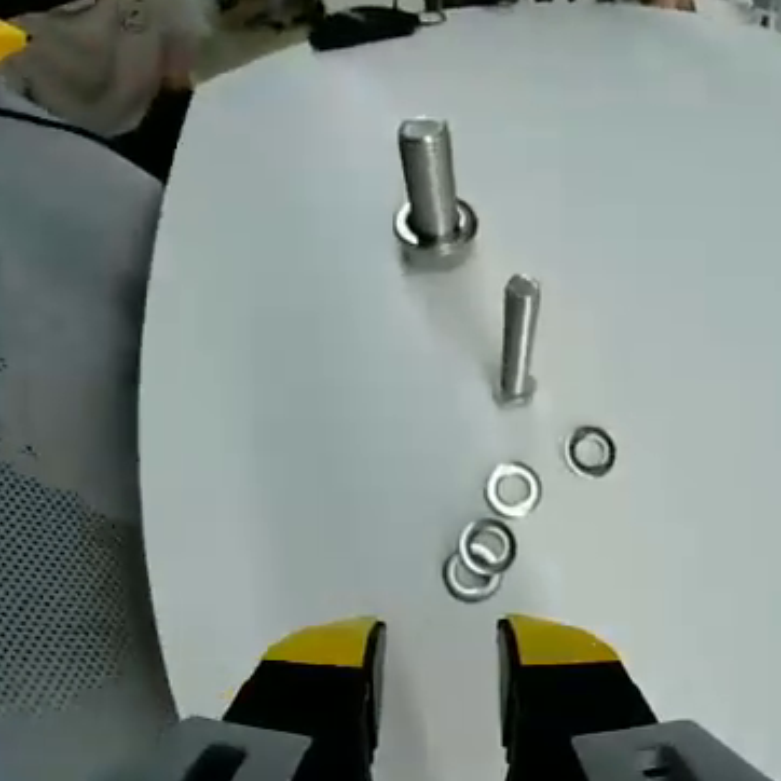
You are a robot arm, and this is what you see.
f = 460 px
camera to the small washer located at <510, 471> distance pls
15.7 centimetres
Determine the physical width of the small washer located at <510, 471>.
1.9 centimetres
